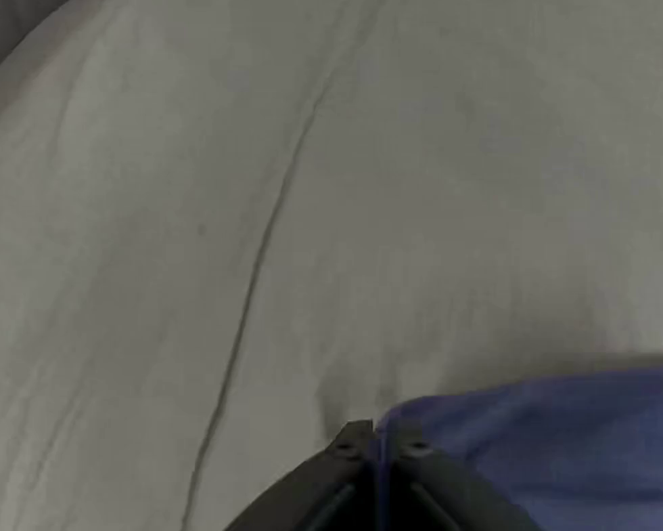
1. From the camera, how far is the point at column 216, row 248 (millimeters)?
about 183 mm
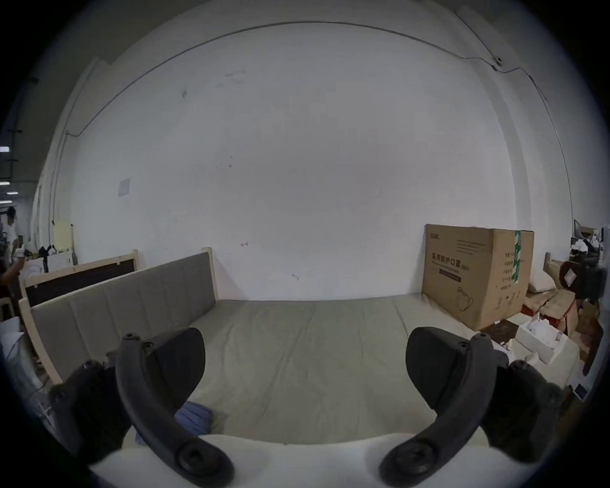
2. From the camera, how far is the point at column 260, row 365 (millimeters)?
about 564 mm
